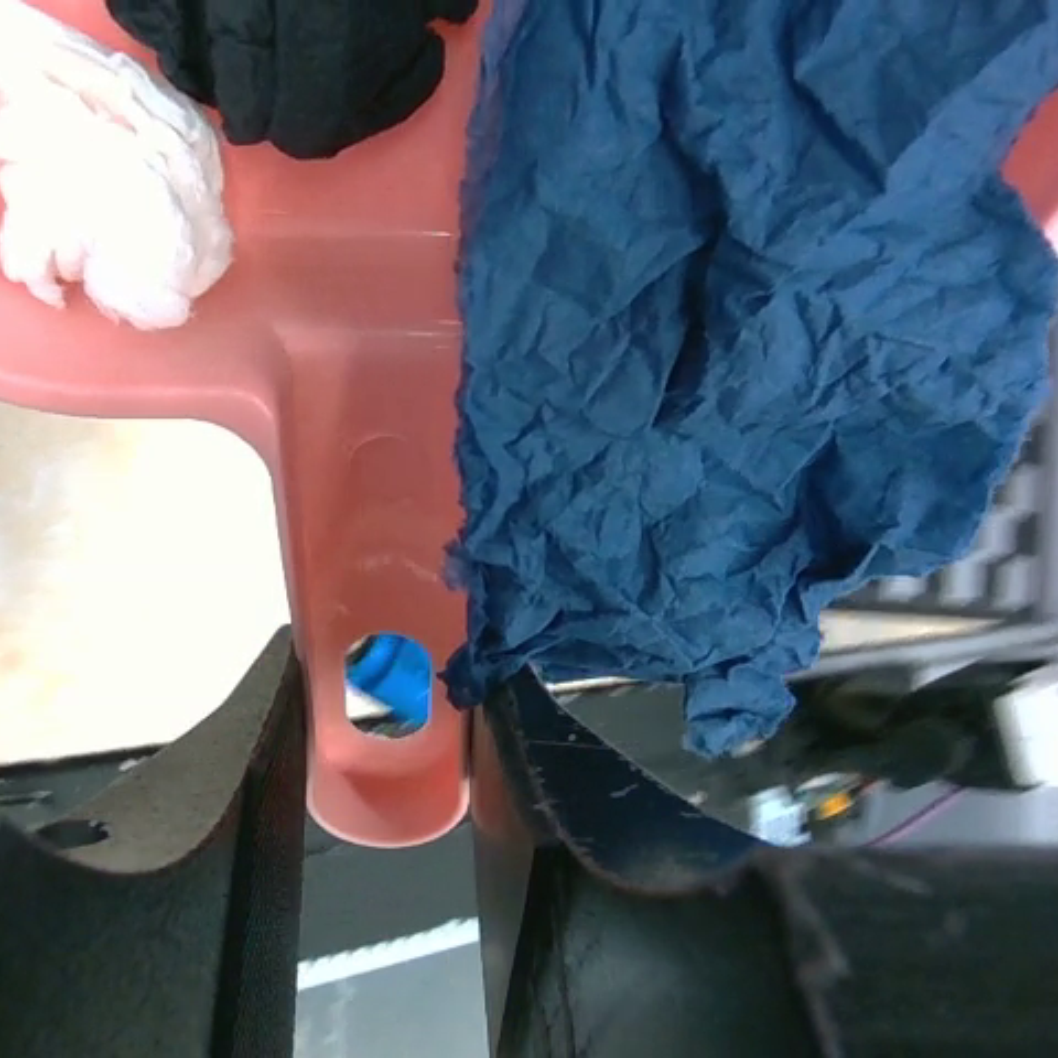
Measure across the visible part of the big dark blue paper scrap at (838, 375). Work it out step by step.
Physical span ≈ 5.3 cm
Opposite edges: (463, 363), (1047, 382)
Span in pixels = sqrt((1047 - 463)^2 + (382 - 363)^2) = 584 px
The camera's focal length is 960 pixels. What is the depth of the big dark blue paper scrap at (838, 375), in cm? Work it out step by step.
Depth = focal length * physical span / span in pixels = 960 * 5.3 / 584 = 8.7 cm
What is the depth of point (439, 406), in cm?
11.0
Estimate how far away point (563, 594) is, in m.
0.106
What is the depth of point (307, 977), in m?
0.478
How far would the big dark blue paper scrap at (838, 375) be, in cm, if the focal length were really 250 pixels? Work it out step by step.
Depth = focal length * physical span / span in pixels = 250 * 5.3 / 584 = 2.3 cm
